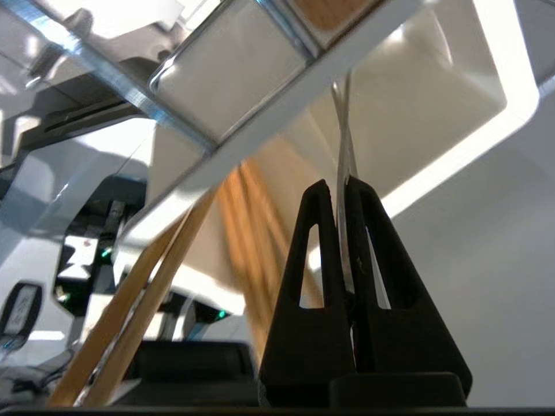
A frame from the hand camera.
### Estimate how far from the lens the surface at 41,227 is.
I'd say 54.0 centimeters.

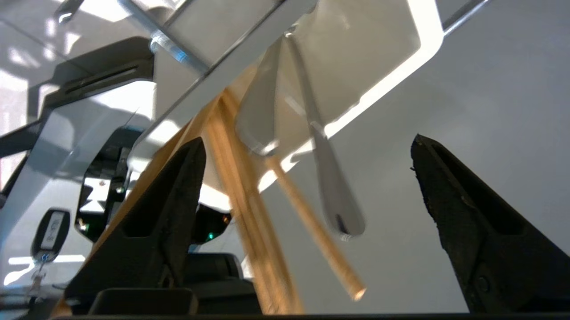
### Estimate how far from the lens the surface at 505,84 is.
I'd say 17.1 centimeters.

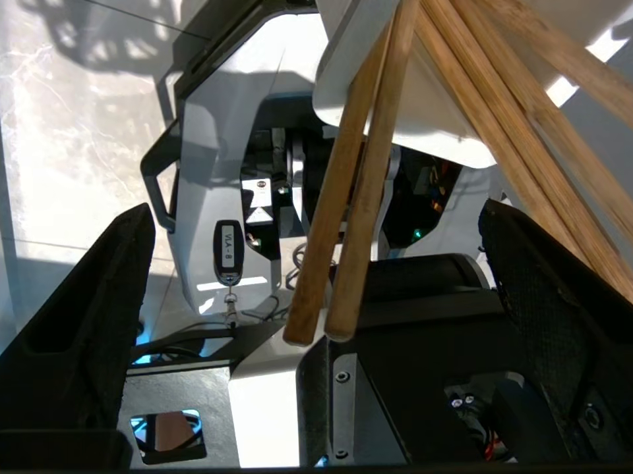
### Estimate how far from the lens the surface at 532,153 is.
I'd say 13.9 centimeters.

